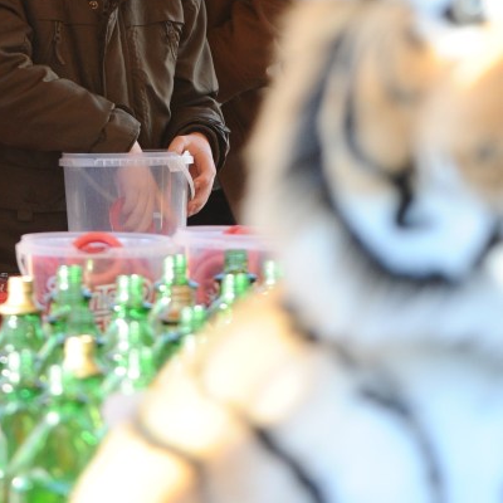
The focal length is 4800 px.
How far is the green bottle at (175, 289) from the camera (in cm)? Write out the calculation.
Endpoints: (179, 252), (157, 335)
Physical span ≈ 8.7 cm
Span in the image = √((179 - 157)² + (335 - 252)²) = 86 px
Distance = focal length · physical span / span in the image = 4800 · 8.7 / 86 = 485.6 cm
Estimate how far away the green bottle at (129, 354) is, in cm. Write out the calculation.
Endpoints: (134, 320), (128, 395)
Physical span ≈ 7.3 cm
Span in the image = √((134 - 128)² + (395 - 320)²) = 75 px
Distance = focal length · physical span / span in the image = 4800 · 7.3 / 75 = 467.2 cm
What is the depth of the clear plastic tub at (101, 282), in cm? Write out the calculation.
Endpoints: (18, 242), (179, 249)
Physical span ≈ 16.8 cm
Span in the image = √((179 - 18)² + (249 - 242)²) = 161 px
Distance = focal length · physical span / span in the image = 4800 · 16.8 / 161 = 500.9 cm
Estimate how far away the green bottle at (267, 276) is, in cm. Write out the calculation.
Endpoints: (271, 258), (264, 289)
Physical span ≈ 3.2 cm
Span in the image = √((271 - 264)² + (289 - 258)²) = 32 px
Distance = focal length · physical span / span in the image = 4800 · 3.2 / 32 = 480.0 cm
